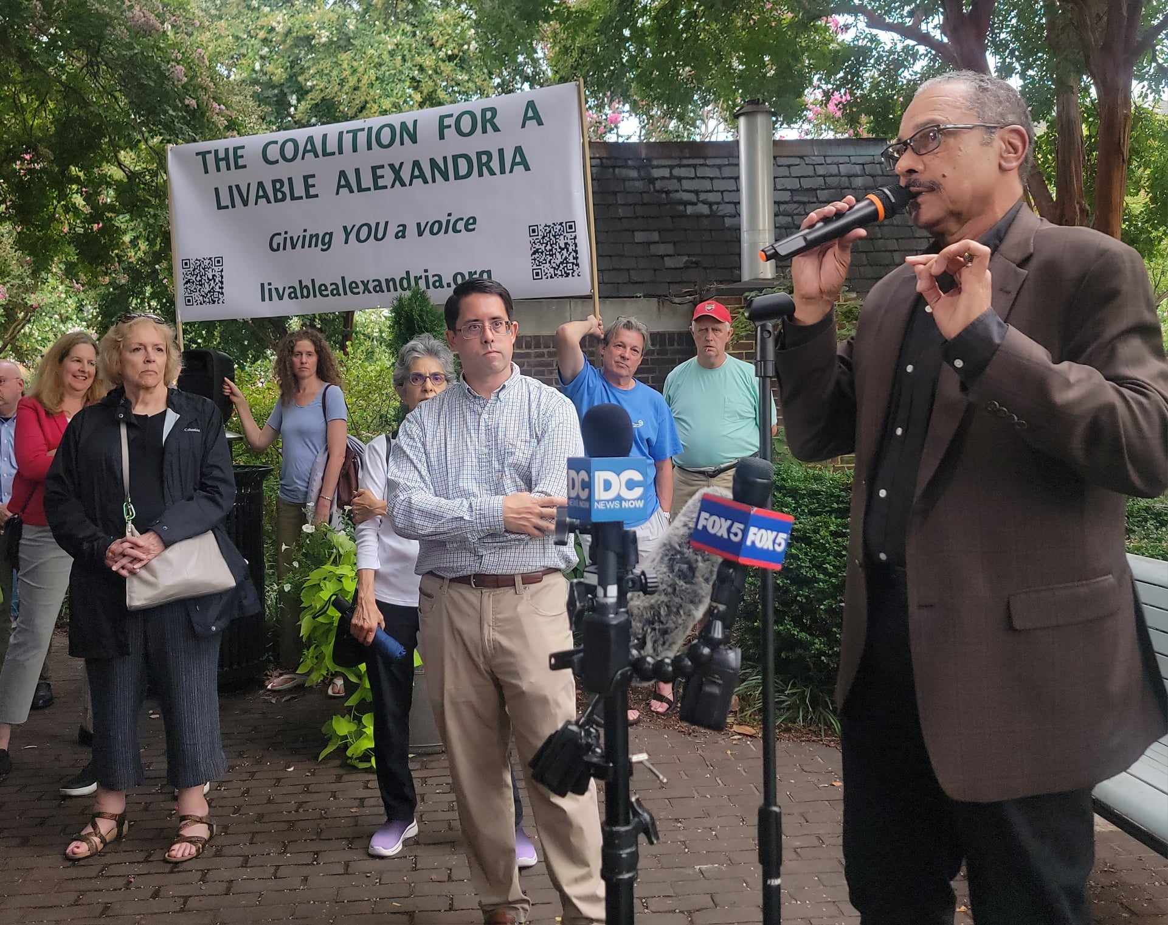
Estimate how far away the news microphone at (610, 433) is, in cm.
234.4
